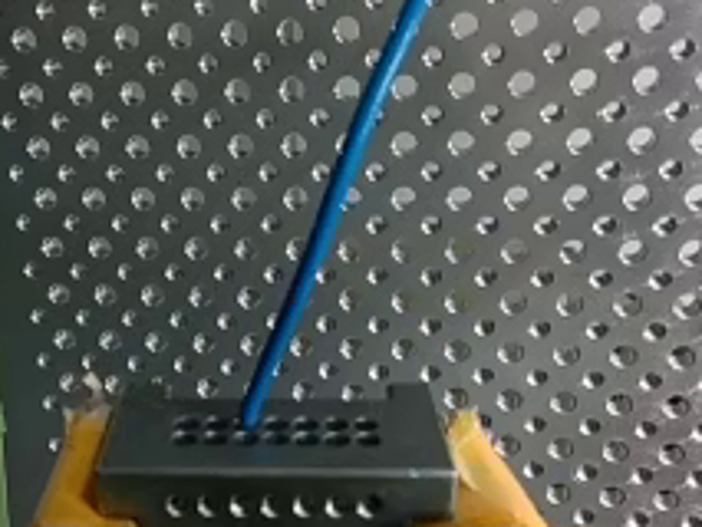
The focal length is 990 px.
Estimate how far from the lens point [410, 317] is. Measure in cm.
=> 38.2 cm
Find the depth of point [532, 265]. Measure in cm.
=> 37.0 cm
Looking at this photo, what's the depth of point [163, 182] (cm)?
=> 37.5 cm
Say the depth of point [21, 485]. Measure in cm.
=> 42.8 cm
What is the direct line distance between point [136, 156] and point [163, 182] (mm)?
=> 14 mm
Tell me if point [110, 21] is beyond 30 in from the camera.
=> No
